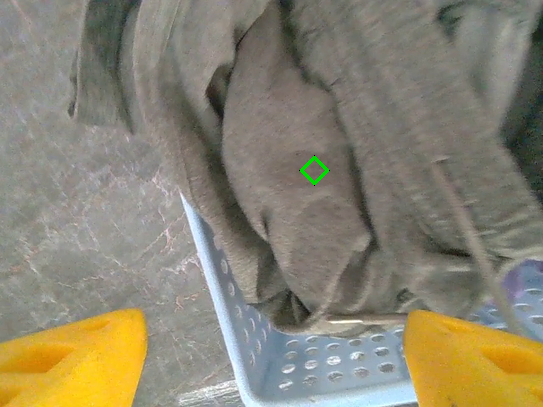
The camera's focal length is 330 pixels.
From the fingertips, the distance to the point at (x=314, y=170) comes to 0.086 m.
